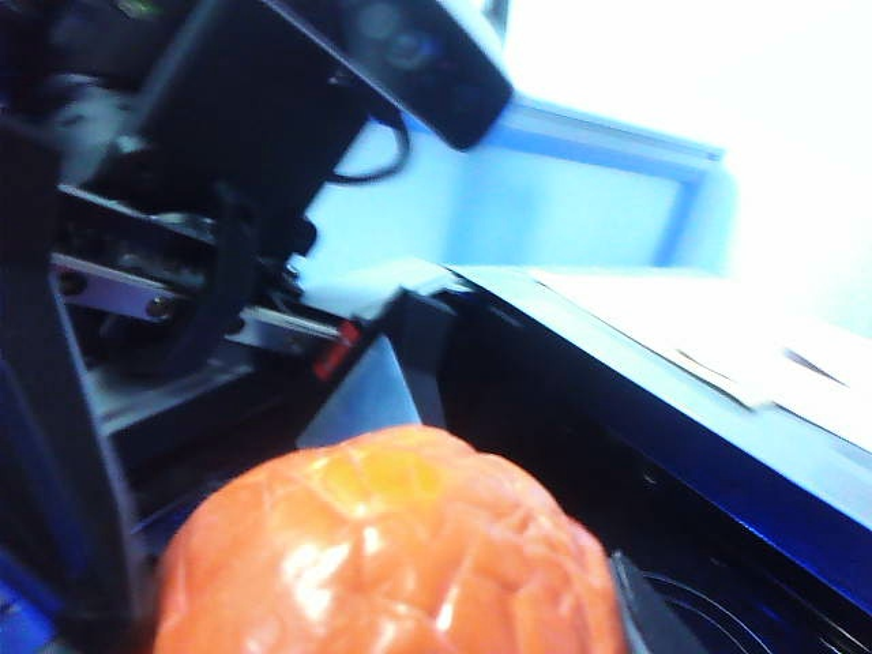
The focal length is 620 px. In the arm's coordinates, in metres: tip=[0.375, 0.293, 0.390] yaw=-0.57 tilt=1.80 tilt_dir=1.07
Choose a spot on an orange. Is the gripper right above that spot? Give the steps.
Orange: at (391, 541)
Going straight down, the gripper lands at: (385, 566)
Error right in the image ~ -0.002 m
Error up in the image ~ -0.017 m, ignoring height (the point only appears above the landing spot because of the viewpoint)
Image right, in the arm's axes = (cos(yaw), sin(yaw)) = (cos(-0.57), sin(-0.57)) = (0.842, -0.540)
Image up, in the arm's axes = (-sin(yaw), cos(yaw)) = (0.540, 0.842)
Move = error right * image right + error up * image up = -0.002 * (0.842, -0.540) + (-0.017) * (0.540, 0.842) = (-0.011, -0.013) m
Goal = tip + move = (0.375, 0.293) + (-0.011, -0.013) = (0.364, 0.280) m
Length of the move = sqrt((-0.011)**2 + (-0.013)**2) = 0.017 m
Lined up (within 0.02 m)? 0.017 < 0.02, so yes
